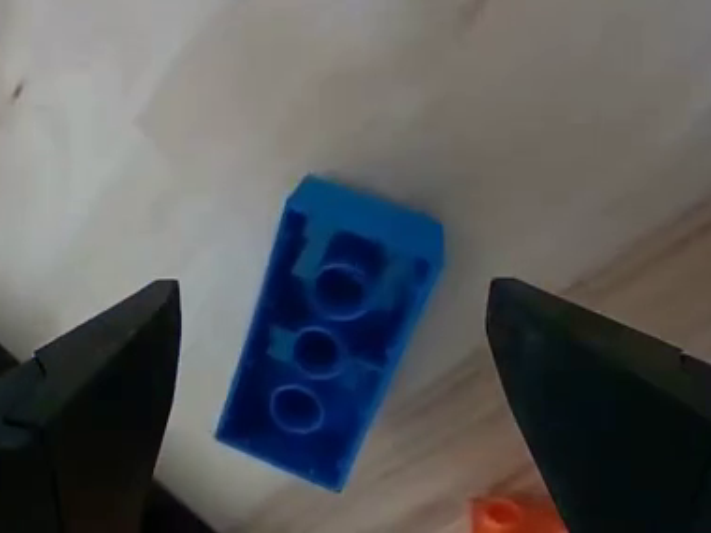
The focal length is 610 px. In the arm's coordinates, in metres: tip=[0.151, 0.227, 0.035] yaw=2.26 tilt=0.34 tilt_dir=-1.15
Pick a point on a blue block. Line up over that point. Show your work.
Blue block: at (356, 255)
Going straight down, the gripper lands at: (352, 278)
Offset right in the image ~ 0.001 m
Offset up in the image ~ 0.004 m
Image right, in the arm's axes = (cos(yaw), sin(yaw)) = (cos(2.26), sin(2.26)) = (-0.636, 0.772)
Image up, in the arm's axes = (-sin(yaw), cos(yaw)) = (-0.772, -0.636)
Move = offset right * image right + offset up * image up = 0.001 * (-0.636, 0.772) + 0.004 * (-0.772, -0.636) = (-0.004, -0.002) m
Goal = tip + move = (0.151, 0.227) + (-0.004, -0.002) = (0.147, 0.225) m
Distance to move = sqrt((-0.004)**2 + (-0.002)**2) = 0.004 m
Already lined up (within 0.02 m)? 0.004 < 0.02, so yes
